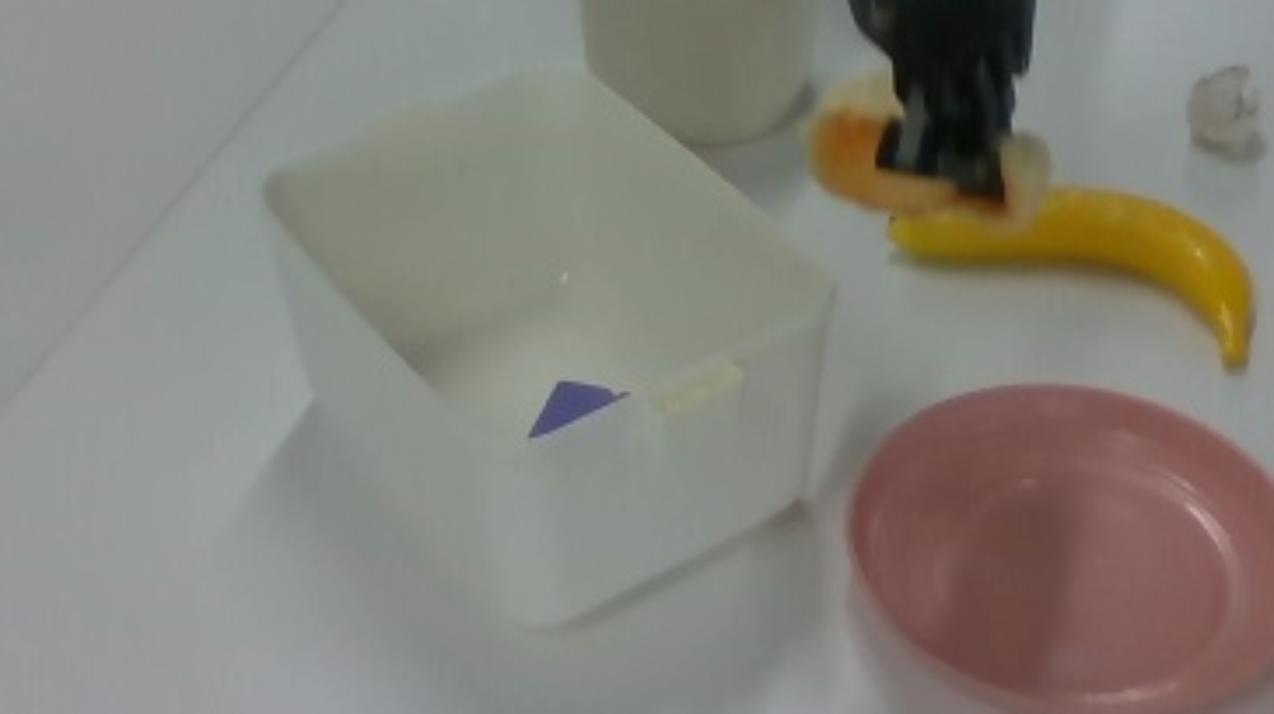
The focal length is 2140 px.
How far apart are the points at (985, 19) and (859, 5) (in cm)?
5.0
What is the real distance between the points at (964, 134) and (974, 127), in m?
0.009
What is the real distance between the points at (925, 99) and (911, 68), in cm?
2.0
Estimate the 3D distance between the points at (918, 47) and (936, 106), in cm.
3.3
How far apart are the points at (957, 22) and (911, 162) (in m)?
0.07
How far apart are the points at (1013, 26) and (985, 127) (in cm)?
6.6
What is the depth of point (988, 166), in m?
0.93
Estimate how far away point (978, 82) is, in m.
0.88
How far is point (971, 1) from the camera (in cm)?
82.9
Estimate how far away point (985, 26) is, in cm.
84.0
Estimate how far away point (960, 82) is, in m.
0.88
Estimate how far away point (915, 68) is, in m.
0.86
